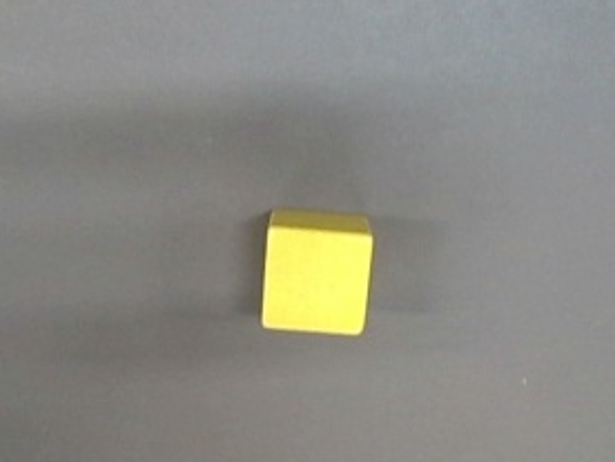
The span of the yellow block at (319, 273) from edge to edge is 5.1 cm.
